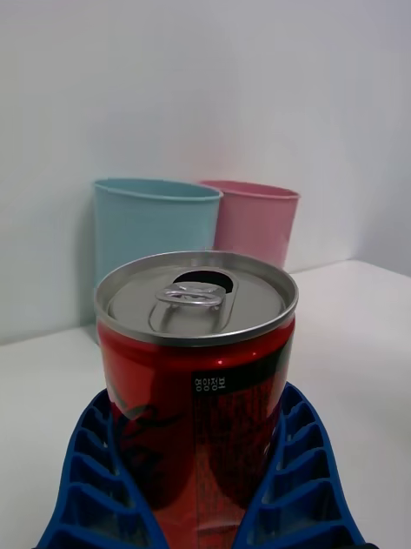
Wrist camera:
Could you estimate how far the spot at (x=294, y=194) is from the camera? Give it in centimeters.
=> The camera is 55.5 cm from the spot at (x=294, y=194).
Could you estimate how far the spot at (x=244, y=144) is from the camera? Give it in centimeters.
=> The camera is 60.8 cm from the spot at (x=244, y=144).
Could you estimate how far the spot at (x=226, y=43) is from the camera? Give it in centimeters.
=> The camera is 51.6 cm from the spot at (x=226, y=43).
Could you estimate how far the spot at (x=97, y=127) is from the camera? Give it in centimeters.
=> The camera is 44.4 cm from the spot at (x=97, y=127).
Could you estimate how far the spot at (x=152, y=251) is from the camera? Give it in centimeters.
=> The camera is 38.8 cm from the spot at (x=152, y=251).
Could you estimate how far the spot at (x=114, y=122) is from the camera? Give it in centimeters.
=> The camera is 45.4 cm from the spot at (x=114, y=122).
